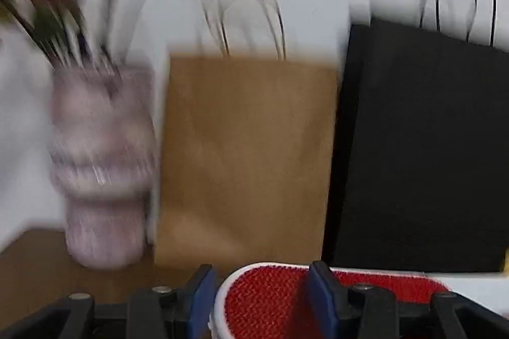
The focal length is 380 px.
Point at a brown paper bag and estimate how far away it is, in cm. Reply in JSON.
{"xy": [247, 137], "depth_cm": 43.4}
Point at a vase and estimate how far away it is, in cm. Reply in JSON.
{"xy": [104, 139], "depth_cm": 37.3}
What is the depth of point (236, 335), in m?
0.131
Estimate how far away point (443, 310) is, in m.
0.085
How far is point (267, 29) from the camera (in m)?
0.454
